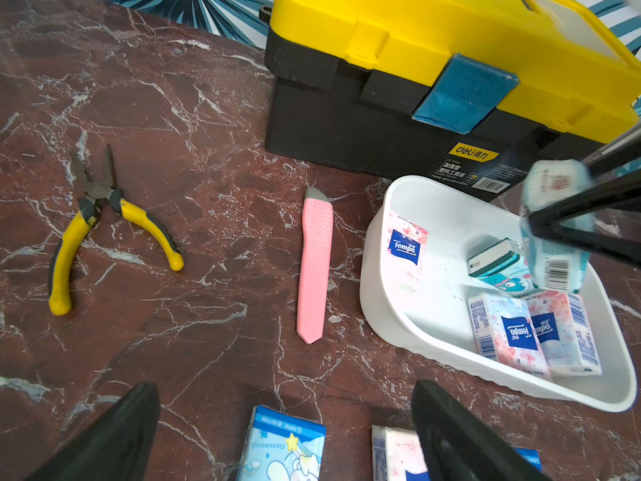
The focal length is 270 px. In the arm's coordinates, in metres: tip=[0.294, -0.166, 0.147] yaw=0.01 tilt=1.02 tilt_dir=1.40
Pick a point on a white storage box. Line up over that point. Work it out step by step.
White storage box: pixel (421, 333)
Spot straight below the gripper: (234, 399)
Offset right in the picture ≈ 0.126 m
Offset up in the picture ≈ 0.040 m
Picture right, in the arm's axes = (cos(yaw), sin(yaw)) = (cos(0.01), sin(0.01)) = (1.000, 0.010)
Picture up, in the arm's axes = (-sin(yaw), cos(yaw)) = (-0.010, 1.000)
Move = offset right · picture right + offset up · picture up = 0.126 · (1.000, 0.010) + 0.040 · (-0.010, 1.000) = (0.126, 0.041) m
Target = tip + move = (0.294, -0.166) + (0.126, 0.041) = (0.420, -0.125) m
Distance to move = √(0.126² + 0.041²) = 0.133 m
Already lined up (within 0.02 m)? 0.133 ≥ 0.02, so no
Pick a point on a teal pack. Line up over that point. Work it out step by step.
Teal pack: pixel (496, 259)
Spot straight below the gripper: (234, 399)
Offset right in the picture ≈ 0.266 m
Offset up in the picture ≈ 0.123 m
Picture right, in the arm's axes = (cos(yaw), sin(yaw)) = (cos(0.01), sin(0.01)) = (1.000, 0.010)
Picture up, in the arm's axes = (-sin(yaw), cos(yaw)) = (-0.010, 1.000)
Move = offset right · picture right + offset up · picture up = 0.266 · (1.000, 0.010) + 0.123 · (-0.010, 1.000) = (0.265, 0.126) m
Target = tip + move = (0.294, -0.166) + (0.265, 0.126) = (0.559, -0.040) m
Distance to move = √(0.265² + 0.126²) = 0.293 m
Already lined up (within 0.02 m)? 0.293 ≥ 0.02, so no
